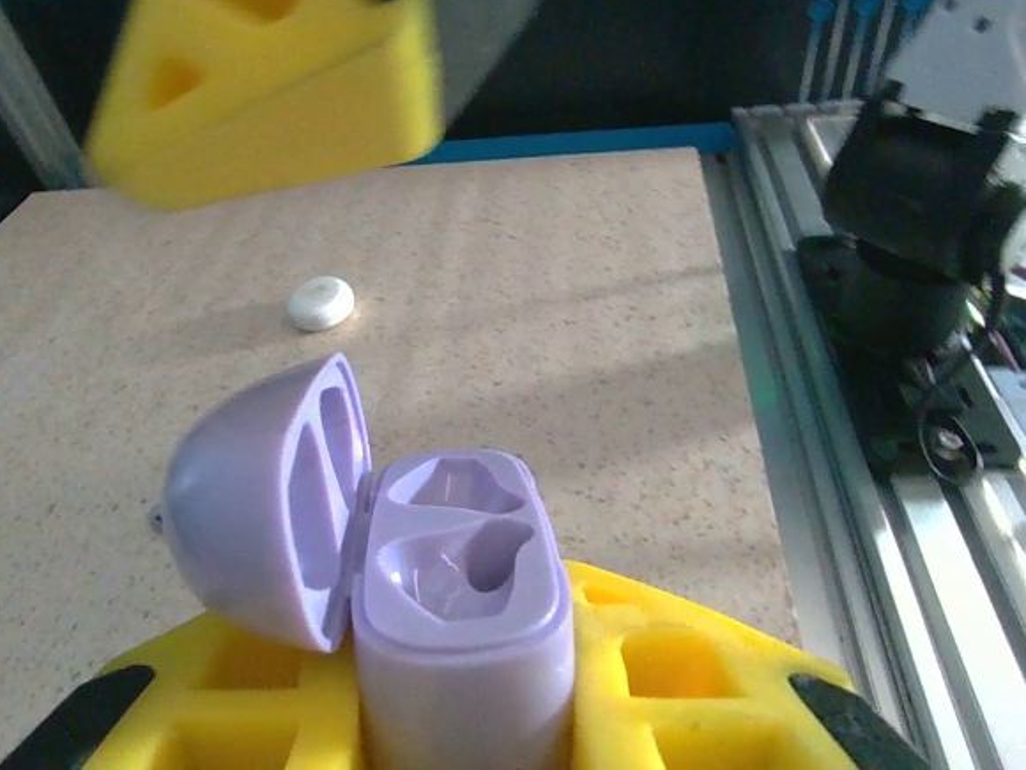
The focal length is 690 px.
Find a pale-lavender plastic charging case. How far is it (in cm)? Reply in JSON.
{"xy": [434, 553], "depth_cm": 7.1}
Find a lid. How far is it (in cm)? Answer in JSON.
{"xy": [269, 478], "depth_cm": 5.7}
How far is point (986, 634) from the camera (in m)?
0.291
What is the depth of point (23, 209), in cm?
73.3
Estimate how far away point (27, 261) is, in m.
0.652
